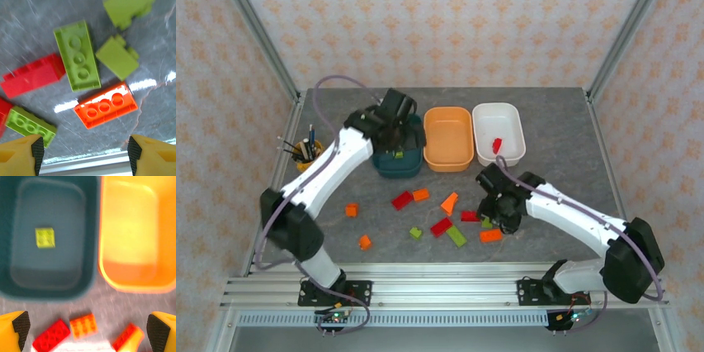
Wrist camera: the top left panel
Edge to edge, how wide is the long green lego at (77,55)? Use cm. 3.1
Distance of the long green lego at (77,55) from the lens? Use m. 0.140
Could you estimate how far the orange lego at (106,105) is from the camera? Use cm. 16.0
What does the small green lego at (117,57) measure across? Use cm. 3.3
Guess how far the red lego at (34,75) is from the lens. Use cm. 13.4
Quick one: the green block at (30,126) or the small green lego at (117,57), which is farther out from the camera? green block
